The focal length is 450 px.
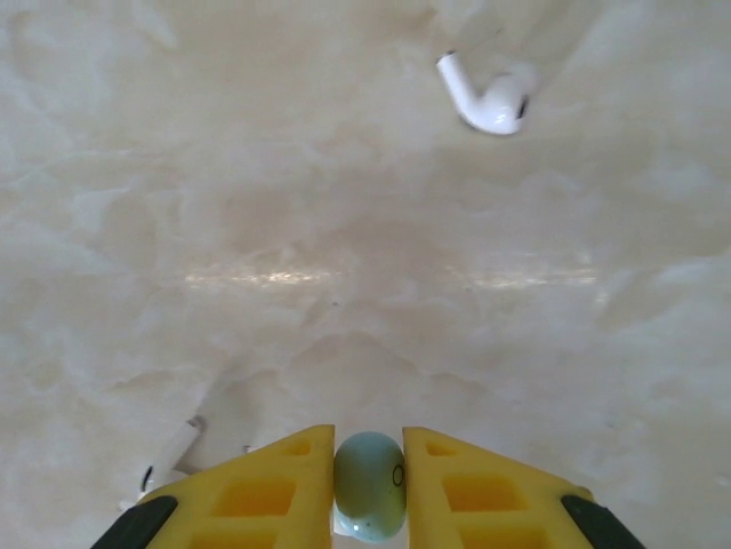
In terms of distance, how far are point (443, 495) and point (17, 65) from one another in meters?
0.187

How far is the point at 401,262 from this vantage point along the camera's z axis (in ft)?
0.485

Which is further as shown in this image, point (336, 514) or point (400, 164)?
point (400, 164)

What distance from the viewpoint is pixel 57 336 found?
0.156 m

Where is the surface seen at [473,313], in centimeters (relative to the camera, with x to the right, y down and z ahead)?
(3.5, 1.1, 14.7)

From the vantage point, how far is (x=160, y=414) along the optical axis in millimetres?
155

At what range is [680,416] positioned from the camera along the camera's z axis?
0.145m

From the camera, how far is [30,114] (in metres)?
0.152

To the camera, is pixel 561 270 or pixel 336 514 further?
pixel 561 270

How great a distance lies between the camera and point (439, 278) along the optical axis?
0.484 ft

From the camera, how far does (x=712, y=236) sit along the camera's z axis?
0.465 feet

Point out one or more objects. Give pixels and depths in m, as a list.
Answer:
- pale green earbud [368,480]: 0.085 m
- white earbud [489,97]: 0.134 m

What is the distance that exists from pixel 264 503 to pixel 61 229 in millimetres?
132

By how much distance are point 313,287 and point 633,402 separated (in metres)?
0.112

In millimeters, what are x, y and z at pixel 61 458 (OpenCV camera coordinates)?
(-109, 64, 158)

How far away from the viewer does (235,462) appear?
0.243 ft

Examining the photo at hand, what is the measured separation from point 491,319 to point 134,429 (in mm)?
129
